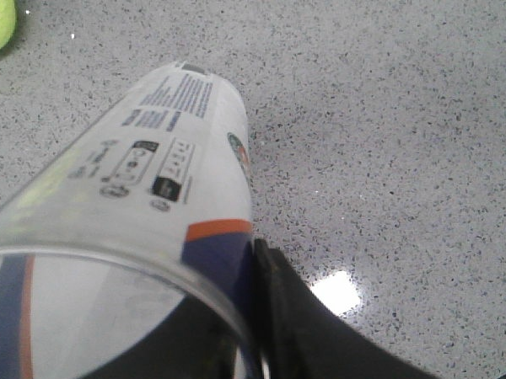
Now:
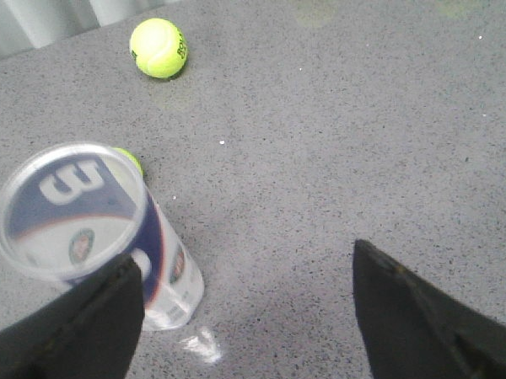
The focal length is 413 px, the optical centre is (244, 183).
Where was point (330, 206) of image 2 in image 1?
[302, 46]
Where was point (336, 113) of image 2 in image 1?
out of view
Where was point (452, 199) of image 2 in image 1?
[465, 31]
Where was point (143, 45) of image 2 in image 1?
out of view
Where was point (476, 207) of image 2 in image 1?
[494, 43]
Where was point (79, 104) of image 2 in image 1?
out of view
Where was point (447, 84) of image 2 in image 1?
out of view
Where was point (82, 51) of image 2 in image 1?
out of view
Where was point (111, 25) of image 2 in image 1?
out of view
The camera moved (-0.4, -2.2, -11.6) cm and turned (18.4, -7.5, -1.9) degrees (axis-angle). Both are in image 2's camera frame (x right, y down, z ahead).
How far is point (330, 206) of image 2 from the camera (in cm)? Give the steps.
Same point in image 1: (302, 46)
Lens distortion: small
Without the rotation = (302, 46) rotated by (-18.4, 7.5, 1.9) degrees = (357, 185)
Parallax in x = 357 − 330 = 27 px
Pixels from centre = 357 − 244 = 113 px
Depth = (focal length × move right − pixels from centre × move ahead) ÷ parallax = (413 × (-0.4) − 113 × (-11.6)) ÷ 27 = (-165.2 − (-1310.8)) ÷ 27 = 1145.6 ÷ 27 = 42.4 cm
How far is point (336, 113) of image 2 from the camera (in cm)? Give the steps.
Same point in image 1: out of view, so can't triangulate
Depth ≈ 48.0 cm
